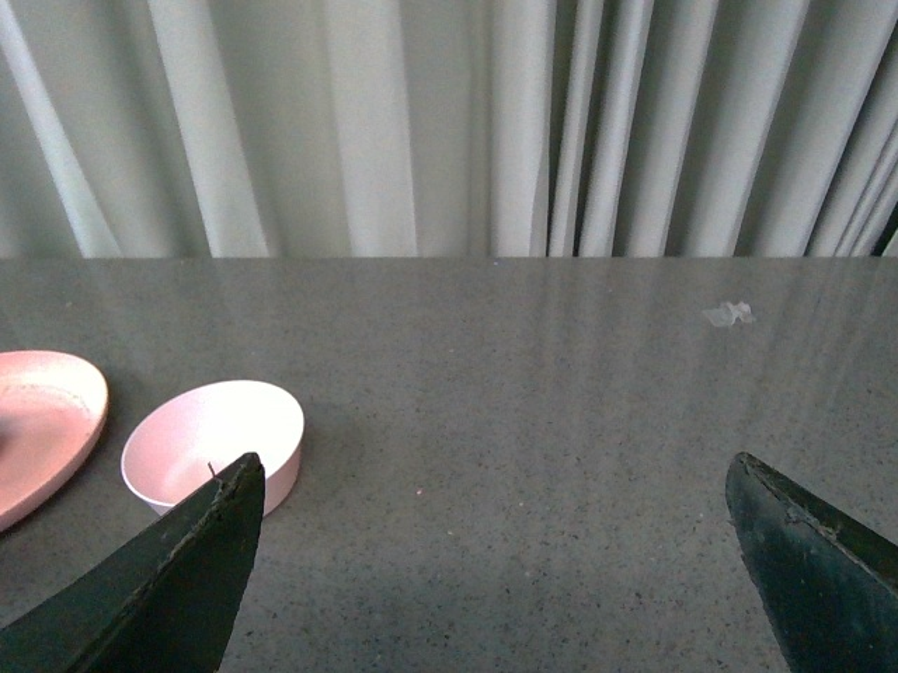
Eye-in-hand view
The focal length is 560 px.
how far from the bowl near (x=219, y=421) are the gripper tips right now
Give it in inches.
About 14.8 in straight-line.

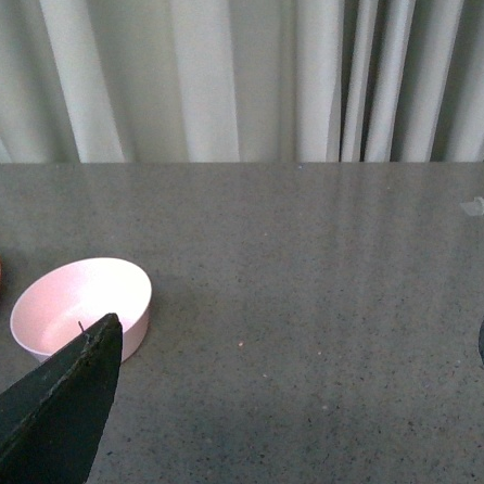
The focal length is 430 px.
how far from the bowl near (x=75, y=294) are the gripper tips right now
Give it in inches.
About 14.8 in straight-line.

